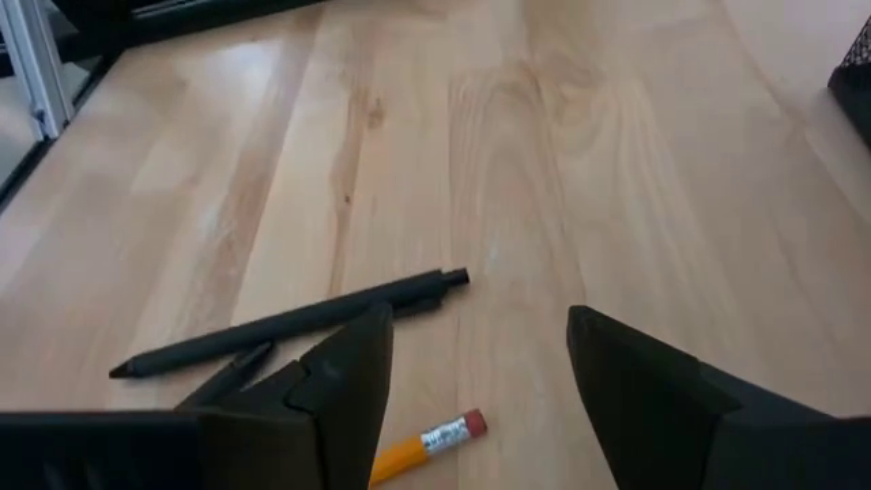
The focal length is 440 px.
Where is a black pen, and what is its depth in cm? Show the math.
Pixel: (415, 293)
Edge pixels: (110, 371), (469, 281)
Apparent size = √((469 - 110)² + (371 - 281)²) = 370 px
Physical size ≈ 15.0 cm
Depth = focal length × physical size / apparent size = 440 × 15.0 / 370 = 17.8 cm
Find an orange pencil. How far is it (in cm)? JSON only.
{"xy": [457, 430], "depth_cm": 13.7}
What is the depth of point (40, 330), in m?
0.202
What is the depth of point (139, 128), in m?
0.286
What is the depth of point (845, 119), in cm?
17.1
